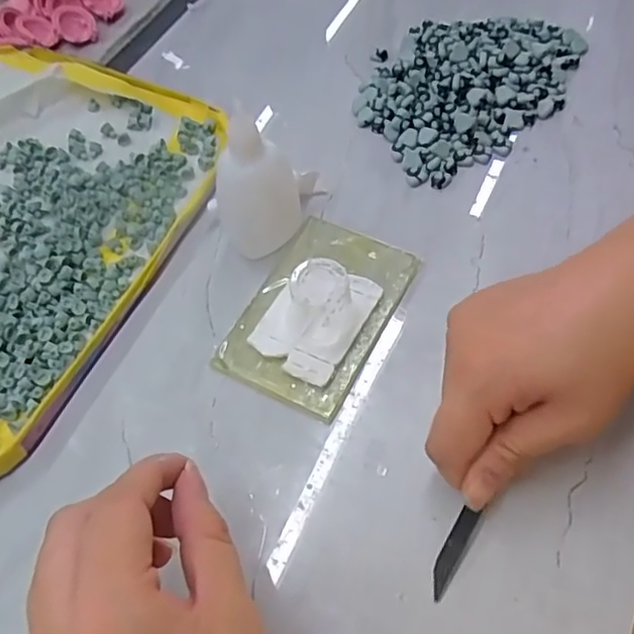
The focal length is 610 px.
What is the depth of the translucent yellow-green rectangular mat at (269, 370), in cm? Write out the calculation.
Opposite edges: (361, 233), (269, 394)
Physical size ≈ 9.7 cm
Size in the image = √((361 - 269)² + (394 - 233)²) = 185 px
Distance = focal length × physical size / size in the image = 610 × 9.7 / 185 = 32.0 cm
